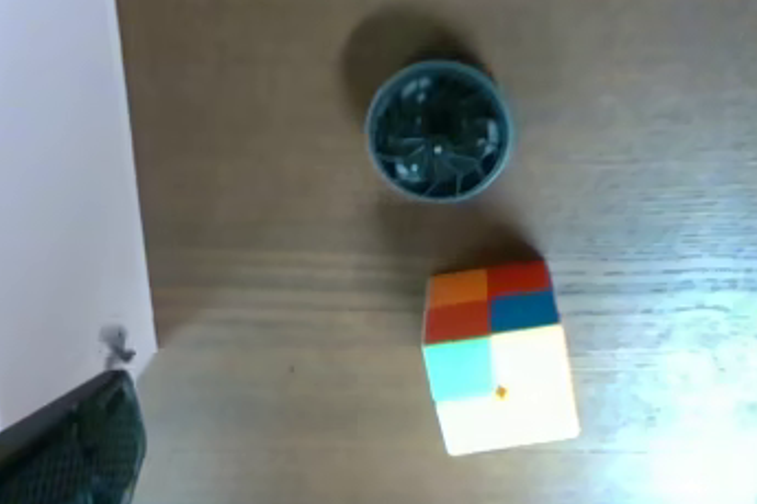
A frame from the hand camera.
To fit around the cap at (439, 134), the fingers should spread 5.1 cm.
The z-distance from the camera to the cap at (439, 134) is 25.2 cm.
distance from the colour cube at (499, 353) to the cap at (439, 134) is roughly 8.1 cm
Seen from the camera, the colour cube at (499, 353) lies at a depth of 25.3 cm.
